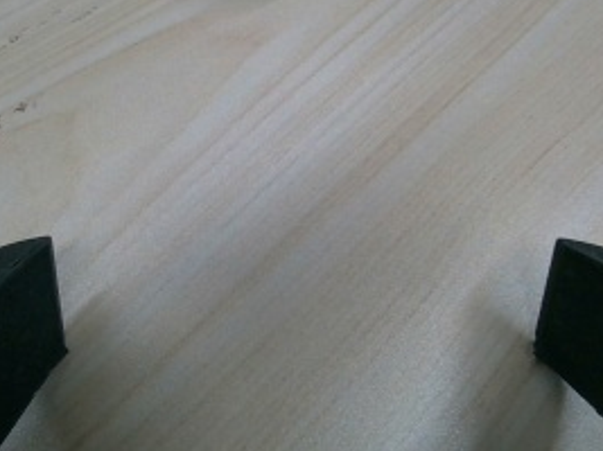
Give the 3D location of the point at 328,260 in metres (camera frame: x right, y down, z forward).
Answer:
(0.006, 0.008, 0.108)

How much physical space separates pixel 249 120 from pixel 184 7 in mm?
45

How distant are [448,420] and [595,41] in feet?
0.373

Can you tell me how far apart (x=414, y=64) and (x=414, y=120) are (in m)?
0.019

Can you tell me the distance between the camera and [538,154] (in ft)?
0.408

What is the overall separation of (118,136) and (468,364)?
94 millimetres

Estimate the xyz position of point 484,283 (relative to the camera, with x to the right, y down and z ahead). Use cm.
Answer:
(3.8, 1.2, 10.8)

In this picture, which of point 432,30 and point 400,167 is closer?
point 400,167

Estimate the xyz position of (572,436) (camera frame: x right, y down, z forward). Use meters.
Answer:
(0.050, 0.039, 0.096)

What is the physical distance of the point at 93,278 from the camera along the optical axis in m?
0.101

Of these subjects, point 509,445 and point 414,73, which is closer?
point 509,445

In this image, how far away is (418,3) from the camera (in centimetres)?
14.5

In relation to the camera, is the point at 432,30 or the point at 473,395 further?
the point at 432,30

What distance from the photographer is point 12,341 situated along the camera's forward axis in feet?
0.219

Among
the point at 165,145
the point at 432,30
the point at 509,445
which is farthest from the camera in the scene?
the point at 432,30

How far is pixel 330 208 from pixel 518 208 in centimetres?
4.3

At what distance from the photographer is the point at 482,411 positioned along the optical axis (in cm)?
9.6

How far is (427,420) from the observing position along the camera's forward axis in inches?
3.73

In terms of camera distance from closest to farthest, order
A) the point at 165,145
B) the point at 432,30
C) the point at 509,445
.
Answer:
the point at 509,445
the point at 165,145
the point at 432,30

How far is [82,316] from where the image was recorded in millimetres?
97

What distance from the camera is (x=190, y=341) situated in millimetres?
97

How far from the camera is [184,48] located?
0.431 ft
